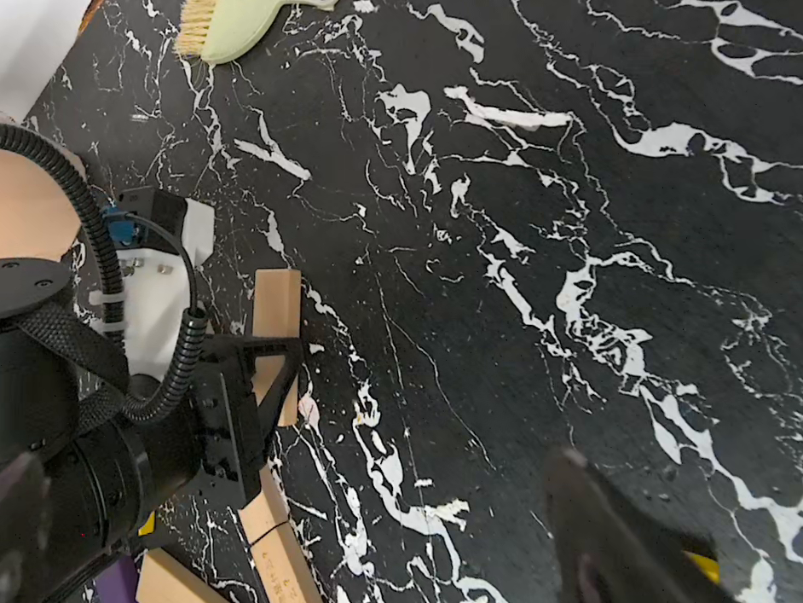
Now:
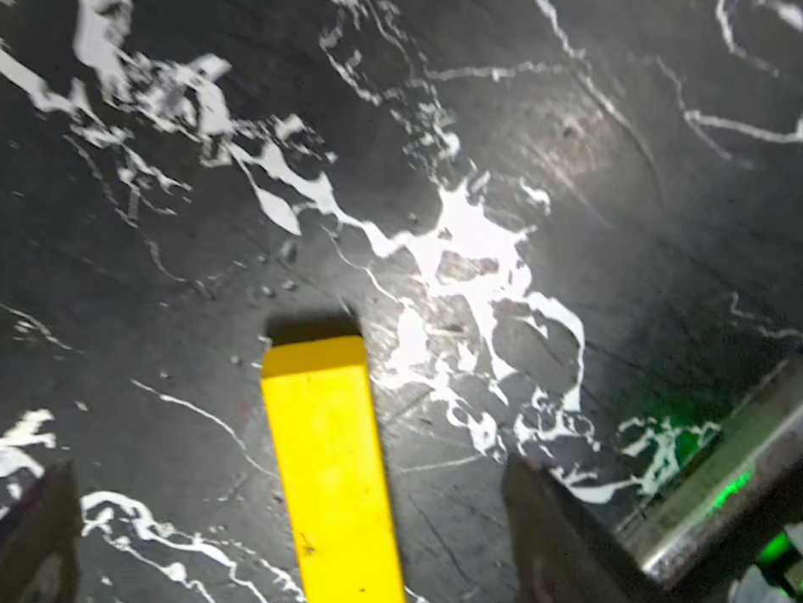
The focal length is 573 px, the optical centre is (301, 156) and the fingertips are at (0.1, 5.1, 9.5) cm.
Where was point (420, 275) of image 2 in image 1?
[778, 536]
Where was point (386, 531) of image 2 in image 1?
out of view
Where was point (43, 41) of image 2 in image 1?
[538, 289]
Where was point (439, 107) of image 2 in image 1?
out of view
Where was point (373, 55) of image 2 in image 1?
[761, 367]
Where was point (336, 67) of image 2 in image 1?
[729, 364]
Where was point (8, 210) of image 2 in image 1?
[487, 370]
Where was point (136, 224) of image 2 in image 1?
[563, 410]
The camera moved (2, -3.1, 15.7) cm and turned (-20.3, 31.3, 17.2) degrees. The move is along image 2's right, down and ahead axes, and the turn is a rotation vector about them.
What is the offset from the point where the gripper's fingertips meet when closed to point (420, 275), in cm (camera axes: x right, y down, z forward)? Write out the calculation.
In image 1: (778, 536)
Lens distortion: small, but non-square pixels can throw off triangulation
Depth by eye ≈ 16.6 cm
Right of the camera ≈ 3.4 cm
Down from the camera ≈ 3.2 cm
Offset = (right, down, depth) - fingertips = (3.4, 3.2, 16.6) - (0.1, 5.1, 9.5) = (3.3, -1.9, 7.1) cm
If I closed now, would that point be between the fingertips? no
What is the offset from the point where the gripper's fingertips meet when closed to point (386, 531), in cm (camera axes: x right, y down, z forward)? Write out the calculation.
In image 1: out of view, so can't triangulate
Depth by eye ≈ 16.8 cm
Right of the camera ≈ 2.5 cm
Down from the camera ≈ 10.3 cm
Offset = (right, down, depth) - fingertips = (2.5, 10.3, 16.8) - (0.1, 5.1, 9.5) = (2.4, 5.2, 7.3) cm
If I closed now, would that point be between the fingertips? no
